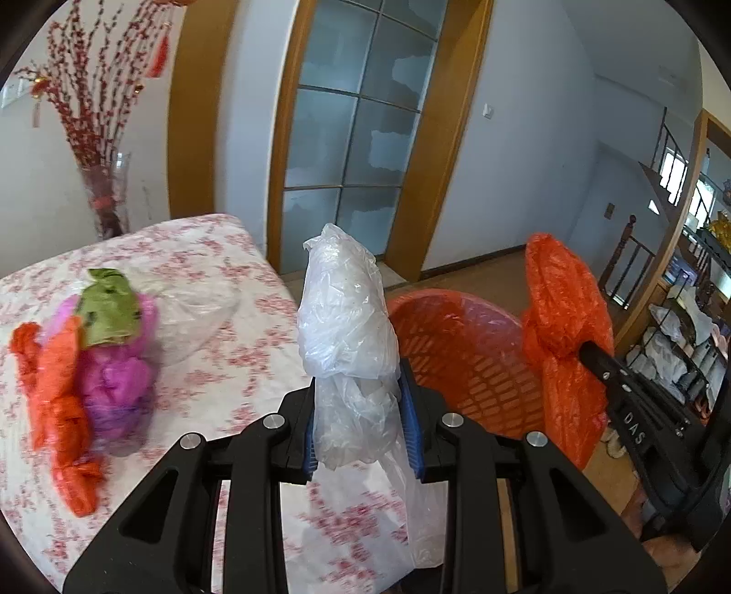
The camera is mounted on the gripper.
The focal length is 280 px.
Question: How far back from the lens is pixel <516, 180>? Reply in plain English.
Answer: Judging by eye, pixel <516, 180> is 198.9 cm from the camera.

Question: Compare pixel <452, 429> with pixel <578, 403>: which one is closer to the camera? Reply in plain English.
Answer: Of pixel <452, 429> and pixel <578, 403>, the shallower in depth is pixel <452, 429>.

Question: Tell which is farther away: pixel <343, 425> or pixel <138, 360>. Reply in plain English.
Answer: Comparing how far pixel <343, 425> and pixel <138, 360> are from the camera, the farther is pixel <138, 360>.

